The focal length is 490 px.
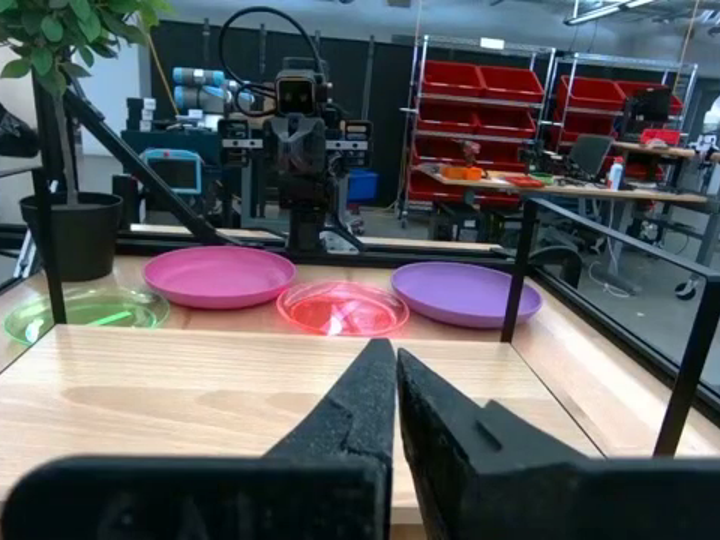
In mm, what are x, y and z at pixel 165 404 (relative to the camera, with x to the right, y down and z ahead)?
(-128, 88, 315)

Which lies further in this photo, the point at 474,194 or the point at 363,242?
the point at 474,194

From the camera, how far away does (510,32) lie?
394.4 cm

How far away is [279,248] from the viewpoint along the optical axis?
29.82 inches

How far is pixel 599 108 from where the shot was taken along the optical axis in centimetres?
369.9

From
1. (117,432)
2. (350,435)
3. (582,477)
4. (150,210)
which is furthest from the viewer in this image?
(150,210)

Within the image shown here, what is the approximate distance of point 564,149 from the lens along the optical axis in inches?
147.07

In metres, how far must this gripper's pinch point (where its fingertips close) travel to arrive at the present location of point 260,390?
0.25

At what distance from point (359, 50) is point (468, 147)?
1.15 metres

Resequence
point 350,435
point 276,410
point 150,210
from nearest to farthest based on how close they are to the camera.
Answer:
point 350,435, point 276,410, point 150,210

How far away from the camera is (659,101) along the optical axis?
11.809 ft

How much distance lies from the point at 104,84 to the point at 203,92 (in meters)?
0.86

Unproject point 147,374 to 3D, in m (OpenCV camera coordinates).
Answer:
(-0.154, 0.075, 0.345)

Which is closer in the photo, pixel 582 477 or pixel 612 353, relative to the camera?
pixel 582 477

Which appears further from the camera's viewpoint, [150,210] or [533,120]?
[533,120]

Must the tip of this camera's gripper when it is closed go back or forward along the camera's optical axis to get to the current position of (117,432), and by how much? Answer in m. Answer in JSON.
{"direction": "forward", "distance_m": 0.175}

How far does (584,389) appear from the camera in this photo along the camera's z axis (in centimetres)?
46.0

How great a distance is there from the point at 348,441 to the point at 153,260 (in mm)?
614

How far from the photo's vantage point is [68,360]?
35.1cm

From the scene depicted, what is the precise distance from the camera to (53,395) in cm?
31.0

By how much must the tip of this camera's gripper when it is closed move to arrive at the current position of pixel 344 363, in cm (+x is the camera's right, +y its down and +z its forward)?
(-1.9, 5.5, 27.7)

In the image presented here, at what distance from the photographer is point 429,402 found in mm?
77

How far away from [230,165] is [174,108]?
2.31 metres

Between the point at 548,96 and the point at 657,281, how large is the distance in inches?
62.86

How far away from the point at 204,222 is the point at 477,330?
0.42 m

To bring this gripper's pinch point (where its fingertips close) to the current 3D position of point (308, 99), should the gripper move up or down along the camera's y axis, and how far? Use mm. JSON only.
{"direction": "up", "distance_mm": 223}

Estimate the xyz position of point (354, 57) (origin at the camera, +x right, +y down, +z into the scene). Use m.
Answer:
(-0.044, -1.657, 3.793)
